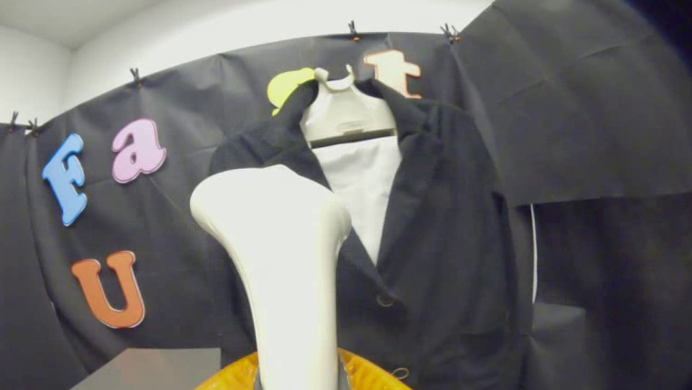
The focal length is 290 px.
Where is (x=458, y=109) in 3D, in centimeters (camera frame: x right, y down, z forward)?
(18.3, -16.2, 42.9)

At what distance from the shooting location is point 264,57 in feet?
2.831

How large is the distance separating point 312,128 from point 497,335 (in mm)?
413

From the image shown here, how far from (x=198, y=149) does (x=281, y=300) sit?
0.805 m

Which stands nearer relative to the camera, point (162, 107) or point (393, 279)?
point (393, 279)

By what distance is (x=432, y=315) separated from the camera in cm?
32.5

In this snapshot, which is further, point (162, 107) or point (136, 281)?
point (162, 107)

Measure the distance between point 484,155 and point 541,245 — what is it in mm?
701

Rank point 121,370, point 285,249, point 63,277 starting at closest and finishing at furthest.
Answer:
point 285,249 < point 121,370 < point 63,277

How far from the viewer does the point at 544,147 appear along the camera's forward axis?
2.267ft

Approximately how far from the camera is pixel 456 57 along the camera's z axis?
0.987 m

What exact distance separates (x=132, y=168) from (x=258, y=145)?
0.639 meters

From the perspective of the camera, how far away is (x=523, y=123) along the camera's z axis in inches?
29.73

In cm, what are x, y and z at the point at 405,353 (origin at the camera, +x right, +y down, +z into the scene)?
(8.2, 21.9, 30.8)

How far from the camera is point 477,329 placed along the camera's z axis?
0.322 meters

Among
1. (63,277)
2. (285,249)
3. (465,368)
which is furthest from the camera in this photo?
(63,277)

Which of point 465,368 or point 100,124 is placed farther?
point 100,124

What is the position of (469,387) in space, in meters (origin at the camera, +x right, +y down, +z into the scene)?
(0.189, 0.293, 0.296)

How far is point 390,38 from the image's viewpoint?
98.2 cm

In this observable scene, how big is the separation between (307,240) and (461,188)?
30.4cm

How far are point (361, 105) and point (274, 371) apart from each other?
400mm

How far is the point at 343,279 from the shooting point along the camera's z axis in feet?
1.074

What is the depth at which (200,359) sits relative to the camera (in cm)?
51.0
